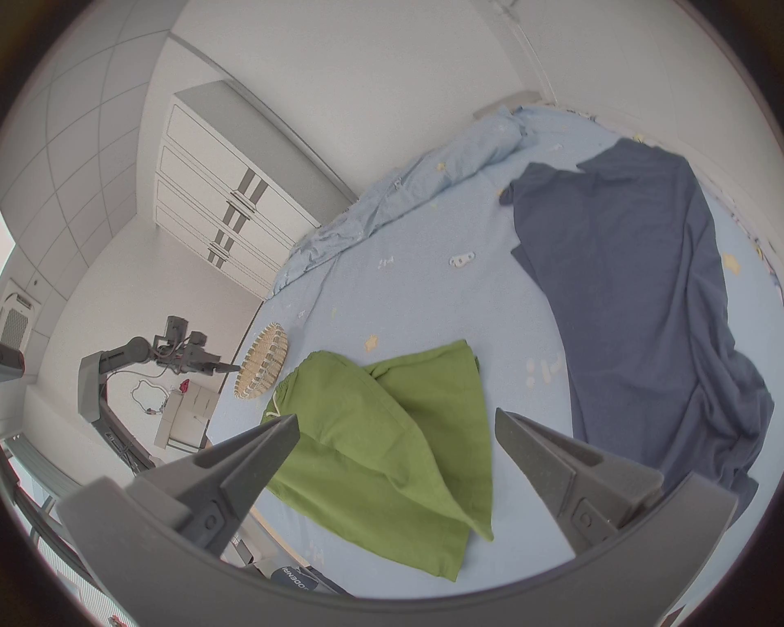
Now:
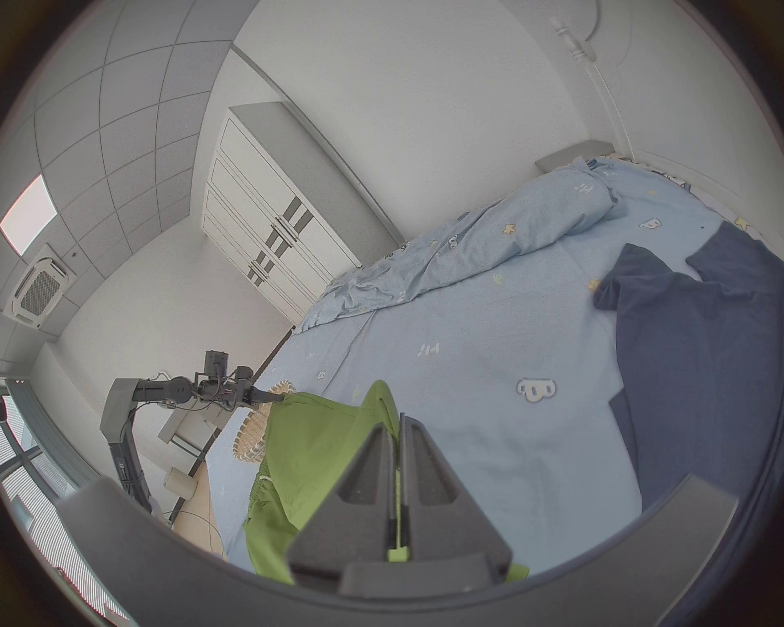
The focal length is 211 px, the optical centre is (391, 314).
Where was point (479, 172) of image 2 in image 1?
[422, 127]
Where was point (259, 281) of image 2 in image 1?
[220, 262]
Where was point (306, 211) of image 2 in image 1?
[261, 180]
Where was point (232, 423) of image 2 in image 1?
[225, 392]
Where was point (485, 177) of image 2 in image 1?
[428, 131]
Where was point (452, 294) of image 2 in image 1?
[400, 223]
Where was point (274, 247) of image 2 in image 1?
[232, 224]
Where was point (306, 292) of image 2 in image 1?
[269, 262]
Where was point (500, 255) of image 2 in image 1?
[434, 187]
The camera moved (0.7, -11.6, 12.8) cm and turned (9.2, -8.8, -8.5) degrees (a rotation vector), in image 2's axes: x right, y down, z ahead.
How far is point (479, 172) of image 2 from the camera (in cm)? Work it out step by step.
Match in image 1: (422, 127)
Lens distortion: too large to triangulate
Estimated depth ≈ 115.2 cm
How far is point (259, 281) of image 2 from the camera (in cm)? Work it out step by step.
Match in image 1: (220, 262)
Lens distortion: too large to triangulate
Estimated depth ≈ 210.1 cm
